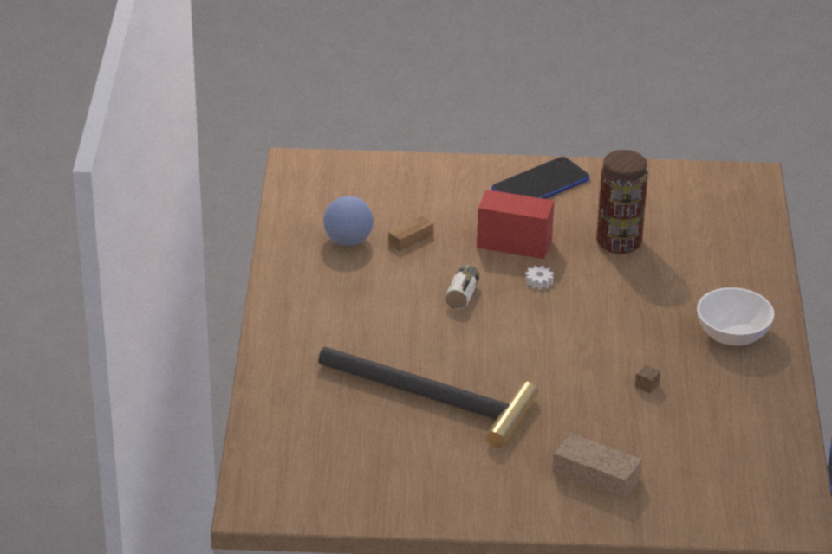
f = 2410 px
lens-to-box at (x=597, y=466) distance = 301 centimetres
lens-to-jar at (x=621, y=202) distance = 337 centimetres
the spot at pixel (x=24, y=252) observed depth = 474 centimetres
